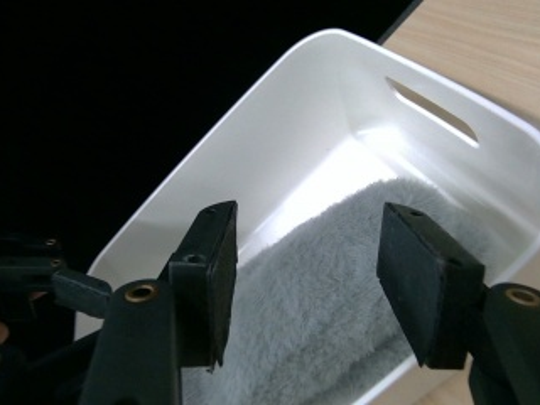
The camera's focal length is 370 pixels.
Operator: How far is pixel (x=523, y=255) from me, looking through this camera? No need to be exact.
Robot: That's 11 centimeters.
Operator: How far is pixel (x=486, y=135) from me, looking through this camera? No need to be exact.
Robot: That's 16 centimeters.
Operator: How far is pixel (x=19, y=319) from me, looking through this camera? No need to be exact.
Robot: That's 23 centimeters.
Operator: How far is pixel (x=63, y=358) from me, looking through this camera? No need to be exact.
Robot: That's 6 centimeters.
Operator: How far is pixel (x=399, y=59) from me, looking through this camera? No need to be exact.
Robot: That's 18 centimeters.
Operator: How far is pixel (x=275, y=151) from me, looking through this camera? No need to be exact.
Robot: That's 29 centimeters.
